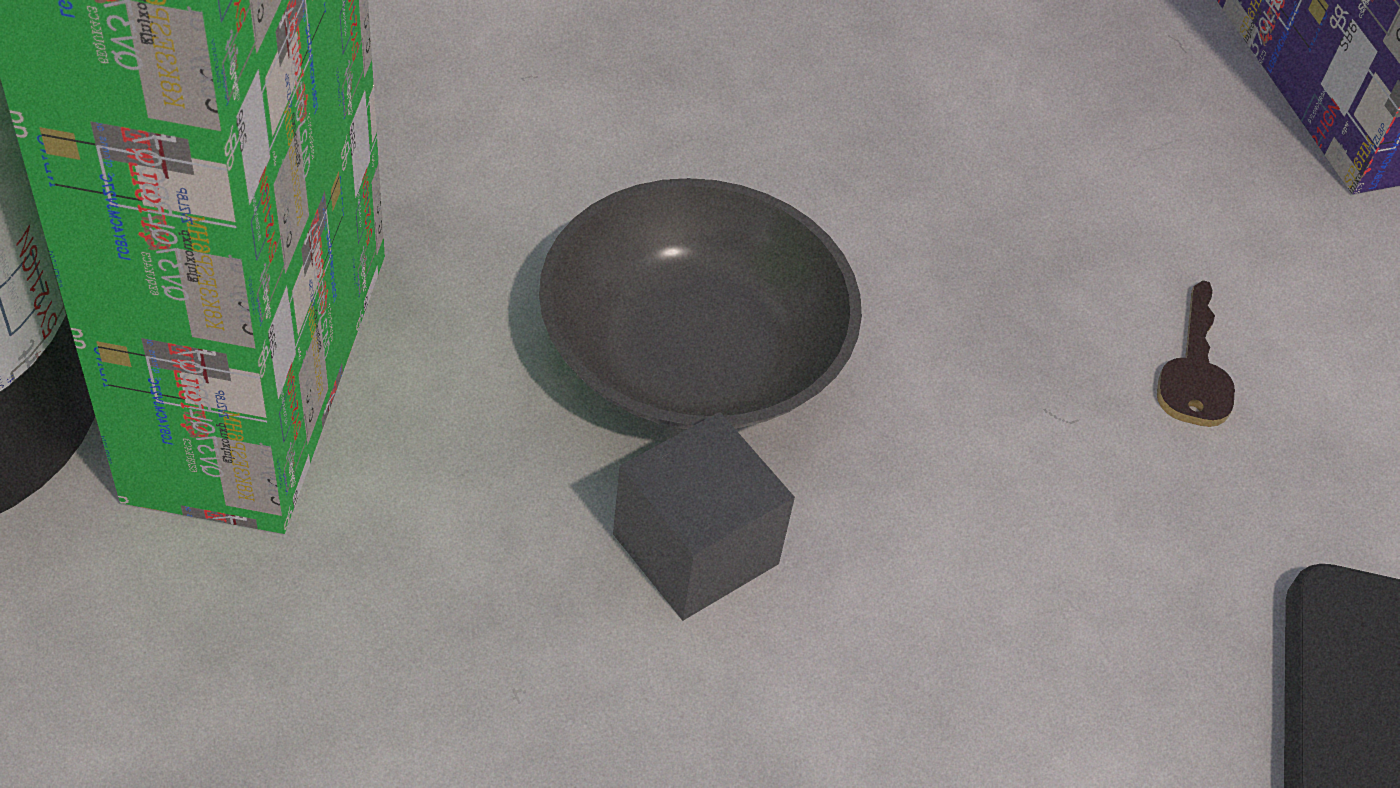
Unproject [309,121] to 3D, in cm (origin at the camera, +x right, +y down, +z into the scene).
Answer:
(-8.3, -5.8, 39.2)

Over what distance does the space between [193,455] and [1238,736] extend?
251 millimetres

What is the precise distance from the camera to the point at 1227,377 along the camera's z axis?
19.42 inches

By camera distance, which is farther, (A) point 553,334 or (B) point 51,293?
(A) point 553,334

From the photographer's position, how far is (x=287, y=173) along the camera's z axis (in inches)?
15.07

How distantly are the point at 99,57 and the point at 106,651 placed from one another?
0.502 ft

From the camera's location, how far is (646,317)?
0.486 m

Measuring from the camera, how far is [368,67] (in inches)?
17.19

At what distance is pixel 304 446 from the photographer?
44.2 centimetres

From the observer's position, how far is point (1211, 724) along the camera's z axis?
17.00 inches

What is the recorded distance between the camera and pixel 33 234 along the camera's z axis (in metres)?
0.397

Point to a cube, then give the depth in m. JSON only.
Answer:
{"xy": [701, 514], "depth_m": 0.419}

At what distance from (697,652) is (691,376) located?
0.079 meters

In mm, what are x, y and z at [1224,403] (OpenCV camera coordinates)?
(139, 3, 488)

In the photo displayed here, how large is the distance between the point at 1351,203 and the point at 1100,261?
0.085m

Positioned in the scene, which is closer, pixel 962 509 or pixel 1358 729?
pixel 1358 729

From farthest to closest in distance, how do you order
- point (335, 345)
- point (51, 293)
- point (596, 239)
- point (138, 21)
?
point (596, 239), point (335, 345), point (51, 293), point (138, 21)

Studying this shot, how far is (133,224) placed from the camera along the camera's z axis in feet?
1.173
